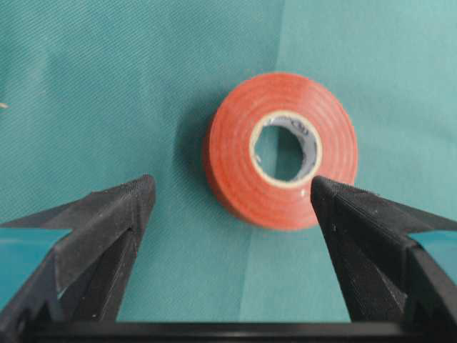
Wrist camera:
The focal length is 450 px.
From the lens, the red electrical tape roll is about 8.4 inches away.
